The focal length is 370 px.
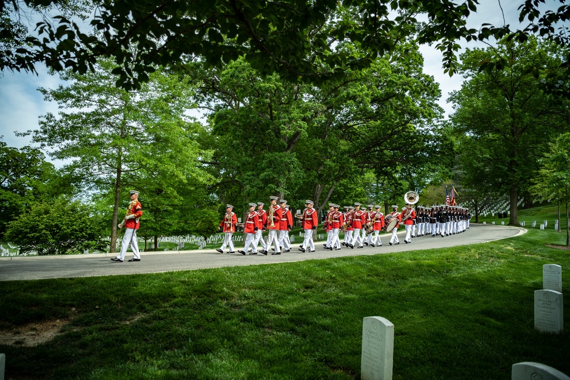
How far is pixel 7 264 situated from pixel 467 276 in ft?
43.1

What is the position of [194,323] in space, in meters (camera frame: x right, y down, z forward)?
(-1.49, 2.20, 6.02)

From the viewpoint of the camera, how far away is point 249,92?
60.0 ft

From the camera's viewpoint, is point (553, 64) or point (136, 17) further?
point (553, 64)

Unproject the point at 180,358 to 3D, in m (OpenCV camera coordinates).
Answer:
(-1.41, 2.27, 4.94)

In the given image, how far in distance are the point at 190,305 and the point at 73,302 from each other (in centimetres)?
197

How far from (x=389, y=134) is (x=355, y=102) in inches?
173

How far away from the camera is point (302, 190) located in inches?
1082

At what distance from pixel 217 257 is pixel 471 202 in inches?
1889

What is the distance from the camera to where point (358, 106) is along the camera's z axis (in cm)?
2084

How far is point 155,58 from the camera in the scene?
17.9ft

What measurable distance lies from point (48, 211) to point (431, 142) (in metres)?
21.6

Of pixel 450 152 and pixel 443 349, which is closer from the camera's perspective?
pixel 443 349

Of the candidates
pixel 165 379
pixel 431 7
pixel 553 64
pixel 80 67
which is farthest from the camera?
pixel 553 64

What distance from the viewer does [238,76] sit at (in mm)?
17609

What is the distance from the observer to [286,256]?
44.4 ft

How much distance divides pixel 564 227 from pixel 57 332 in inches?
1561

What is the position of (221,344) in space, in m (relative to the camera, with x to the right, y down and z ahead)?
(-0.94, 2.28, 5.40)

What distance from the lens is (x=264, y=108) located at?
20.5 m

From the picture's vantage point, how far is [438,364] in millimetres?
4988

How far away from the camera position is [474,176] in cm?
3716

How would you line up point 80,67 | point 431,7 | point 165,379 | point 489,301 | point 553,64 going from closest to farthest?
point 165,379
point 80,67
point 431,7
point 489,301
point 553,64

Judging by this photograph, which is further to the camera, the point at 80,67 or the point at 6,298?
the point at 6,298
